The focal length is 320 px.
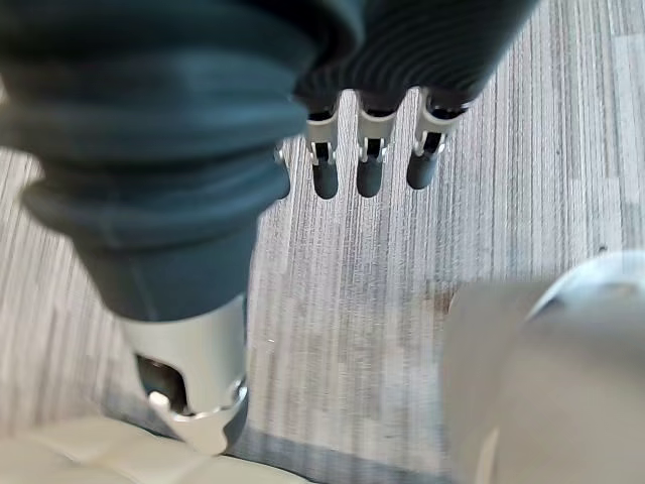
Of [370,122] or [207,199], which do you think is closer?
[207,199]

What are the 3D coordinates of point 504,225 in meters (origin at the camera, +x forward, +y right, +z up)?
(0.555, 0.342, 0.056)

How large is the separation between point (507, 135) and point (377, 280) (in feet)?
1.171

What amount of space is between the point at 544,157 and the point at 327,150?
22.82 inches

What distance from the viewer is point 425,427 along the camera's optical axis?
1.780 ft

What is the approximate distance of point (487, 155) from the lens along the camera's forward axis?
1.940 feet

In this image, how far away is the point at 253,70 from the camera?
0.044 metres

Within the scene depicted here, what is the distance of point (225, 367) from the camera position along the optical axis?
73mm

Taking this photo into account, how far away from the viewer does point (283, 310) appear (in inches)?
27.17

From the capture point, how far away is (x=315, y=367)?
64.2 centimetres

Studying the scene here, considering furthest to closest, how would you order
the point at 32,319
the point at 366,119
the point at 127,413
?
the point at 32,319, the point at 127,413, the point at 366,119

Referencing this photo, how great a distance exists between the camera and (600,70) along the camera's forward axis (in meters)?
0.547

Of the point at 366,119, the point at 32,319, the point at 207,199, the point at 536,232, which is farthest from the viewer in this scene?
the point at 32,319

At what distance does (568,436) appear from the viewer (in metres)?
0.198

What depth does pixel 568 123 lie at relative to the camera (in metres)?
0.553

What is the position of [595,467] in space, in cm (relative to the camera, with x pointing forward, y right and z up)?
(17.3, 15.9, -11.6)

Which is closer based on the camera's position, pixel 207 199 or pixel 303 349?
pixel 207 199

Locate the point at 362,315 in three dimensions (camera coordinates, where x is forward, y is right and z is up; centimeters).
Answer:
(62.3, 10.7, -11.3)

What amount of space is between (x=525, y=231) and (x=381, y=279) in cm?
25.6

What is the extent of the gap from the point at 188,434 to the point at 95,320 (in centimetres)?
101.6

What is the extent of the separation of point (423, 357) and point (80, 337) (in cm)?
94.1

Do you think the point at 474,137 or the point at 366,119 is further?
the point at 474,137

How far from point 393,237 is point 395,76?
57.7 cm
